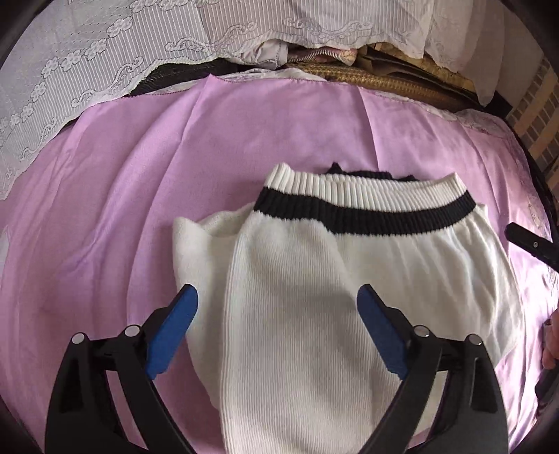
closer one (the surface at 103,297, the surface at 184,324) - the surface at 184,324
the surface at 252,197 depth (from camera) - 0.20 metres
the surface at 120,123 depth (from camera) - 0.24 metres
depth offset the surface at 225,70 relative to the surface at 154,69 - 0.07 metres
depth to the surface at 257,362 - 0.11 metres
real distance the surface at 252,197 to the surface at 120,123 - 0.27 metres
